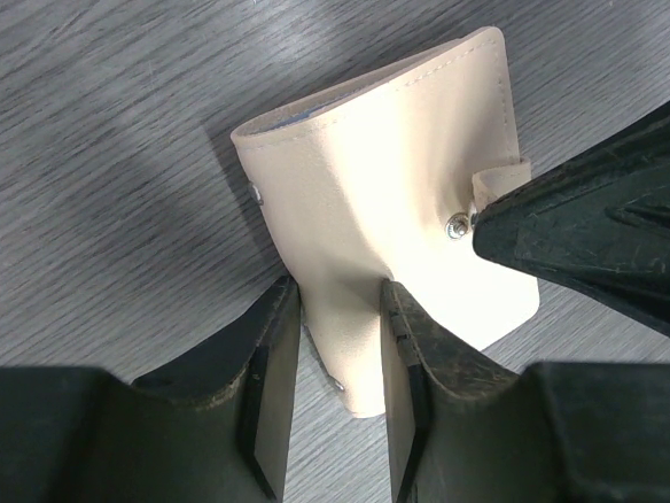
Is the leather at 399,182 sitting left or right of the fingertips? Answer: The leather at 399,182? right.
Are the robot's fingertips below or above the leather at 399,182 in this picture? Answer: In the picture, the robot's fingertips are below the leather at 399,182.
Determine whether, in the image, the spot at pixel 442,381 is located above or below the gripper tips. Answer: The spot at pixel 442,381 appears below the gripper tips in the image.
